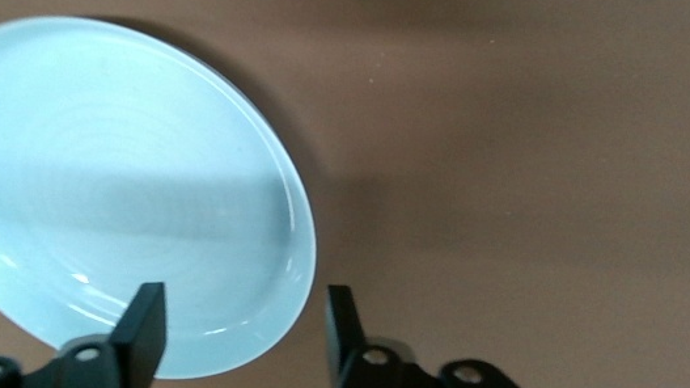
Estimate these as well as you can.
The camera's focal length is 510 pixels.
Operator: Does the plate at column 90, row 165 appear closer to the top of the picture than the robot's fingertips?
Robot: Yes.
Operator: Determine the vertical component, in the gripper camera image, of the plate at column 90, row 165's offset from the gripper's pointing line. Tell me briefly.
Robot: You need 35 mm up.
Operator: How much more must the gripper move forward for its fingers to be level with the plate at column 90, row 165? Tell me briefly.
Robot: The plate at column 90, row 165: 74 mm.
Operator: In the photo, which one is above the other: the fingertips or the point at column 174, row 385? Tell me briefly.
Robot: In the photo, the fingertips are above the point at column 174, row 385.
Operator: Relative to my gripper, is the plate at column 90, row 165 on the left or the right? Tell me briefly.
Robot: It's left for the plate at column 90, row 165.
